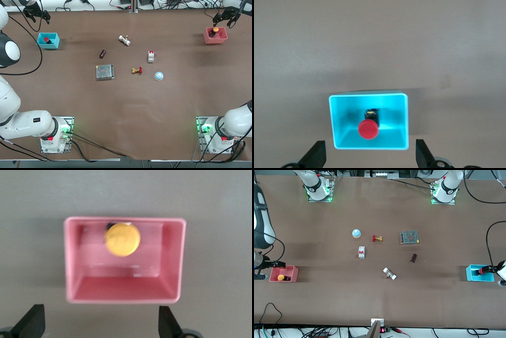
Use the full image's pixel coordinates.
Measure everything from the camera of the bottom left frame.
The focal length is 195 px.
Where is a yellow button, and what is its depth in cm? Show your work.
Pixel: (123, 239)
Edges: (104, 239), (140, 239)
Size in the image = 140 − 104 = 36 px
True size ≈ 4.1 cm
Distance from the camera = focal length × true size ÷ size in the image = 195 × 4.1 ÷ 36 = 22.2 cm
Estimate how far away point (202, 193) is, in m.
0.302
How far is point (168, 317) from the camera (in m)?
0.127
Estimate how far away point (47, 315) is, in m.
0.324
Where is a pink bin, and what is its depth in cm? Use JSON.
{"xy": [123, 297], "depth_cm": 25.9}
